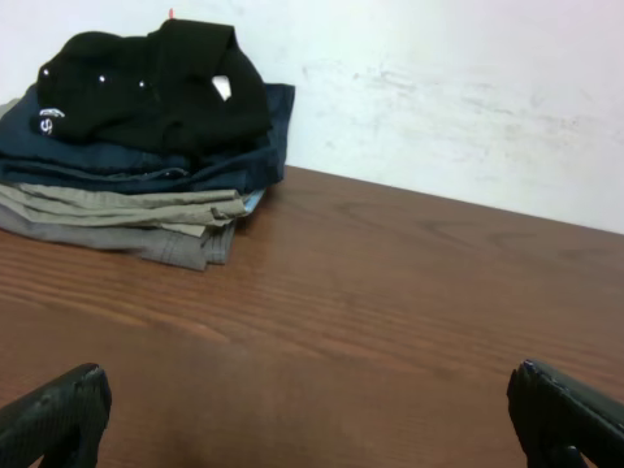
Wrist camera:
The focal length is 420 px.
nearer item, pixel (585, 44) vs pixel (209, 388): Pixel (209, 388).
pixel (507, 232) observed depth: 23 inches.
distance camera to pixel (553, 432): 3 inches.
Distance (pixel (219, 399), pixel (30, 109)): 12 inches.
est. distance pixel (585, 44) to pixel (81, 411): 25 inches.
pixel (219, 399) z distance from camera: 11 inches.
